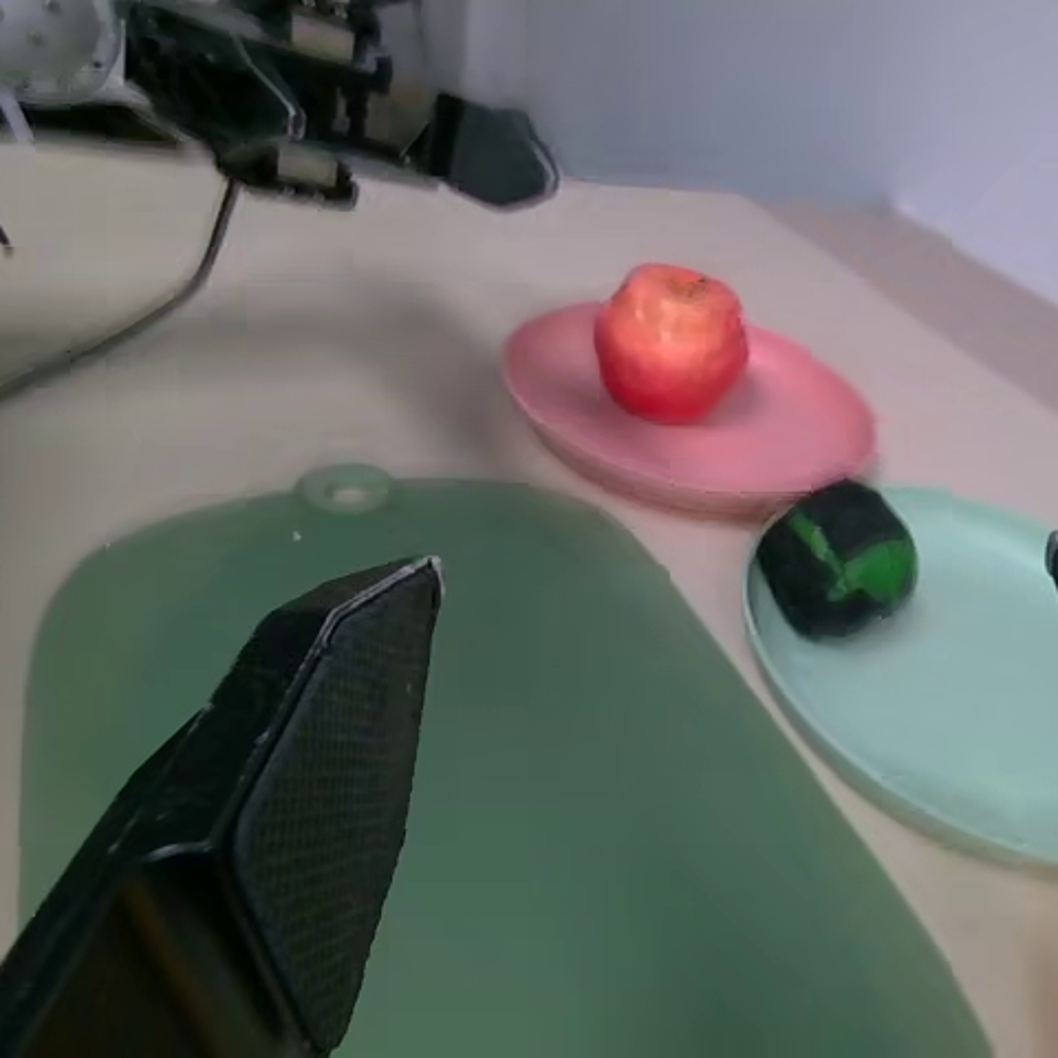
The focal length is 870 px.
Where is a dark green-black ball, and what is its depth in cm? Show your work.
Position in the image: (838, 560)
Edge pixels: (772, 593), (904, 527)
Span in the image = √((904 - 772)² + (593 - 527)²) = 148 px
Physical span ≈ 5.6 cm
Distance = focal length × physical span / span in the image = 870 × 5.6 / 148 = 32.9 cm
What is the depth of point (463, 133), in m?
0.295
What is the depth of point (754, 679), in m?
0.312
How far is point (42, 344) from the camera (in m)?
0.382
